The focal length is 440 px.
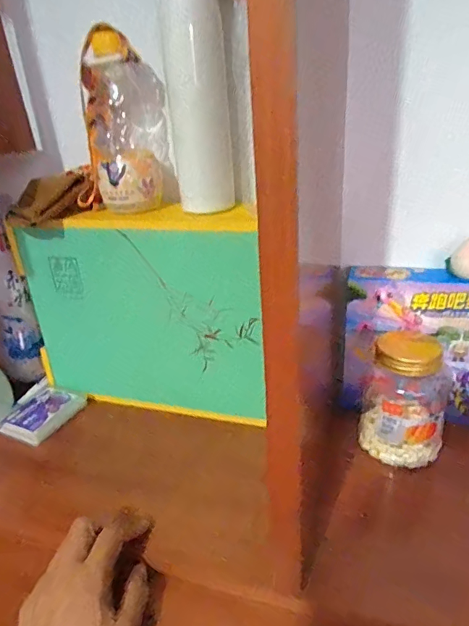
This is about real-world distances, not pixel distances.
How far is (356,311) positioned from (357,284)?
0.032 meters

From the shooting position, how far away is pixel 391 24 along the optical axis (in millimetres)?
401

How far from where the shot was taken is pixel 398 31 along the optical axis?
403mm

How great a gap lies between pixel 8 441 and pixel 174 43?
55.9 centimetres

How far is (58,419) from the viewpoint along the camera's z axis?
0.550 metres

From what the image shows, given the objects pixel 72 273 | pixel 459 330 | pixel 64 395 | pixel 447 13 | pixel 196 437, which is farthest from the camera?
pixel 196 437

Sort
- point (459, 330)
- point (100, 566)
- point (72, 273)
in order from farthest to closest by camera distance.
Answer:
1. point (72, 273)
2. point (459, 330)
3. point (100, 566)

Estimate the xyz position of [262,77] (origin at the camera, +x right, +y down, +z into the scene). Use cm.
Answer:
(1.2, -10.5, 19.9)

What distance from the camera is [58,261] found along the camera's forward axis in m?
0.516

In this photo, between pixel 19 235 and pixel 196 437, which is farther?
pixel 196 437

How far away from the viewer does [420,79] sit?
41.8cm

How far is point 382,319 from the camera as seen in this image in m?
0.486

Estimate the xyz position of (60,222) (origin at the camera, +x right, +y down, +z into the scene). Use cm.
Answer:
(-19.3, -10.1, 49.3)

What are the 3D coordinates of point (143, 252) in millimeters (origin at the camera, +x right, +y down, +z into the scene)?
(-99, -66, 485)

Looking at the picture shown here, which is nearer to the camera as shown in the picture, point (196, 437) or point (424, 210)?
point (424, 210)

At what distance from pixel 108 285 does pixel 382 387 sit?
33.6 cm

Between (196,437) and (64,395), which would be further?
(196,437)

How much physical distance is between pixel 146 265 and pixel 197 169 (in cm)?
11.8

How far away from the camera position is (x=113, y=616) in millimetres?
331

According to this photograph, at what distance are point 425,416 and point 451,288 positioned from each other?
13.2 centimetres

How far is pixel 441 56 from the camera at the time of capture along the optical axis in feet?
1.323

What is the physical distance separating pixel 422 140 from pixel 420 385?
10.24 inches

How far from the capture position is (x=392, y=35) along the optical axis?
40.5 cm
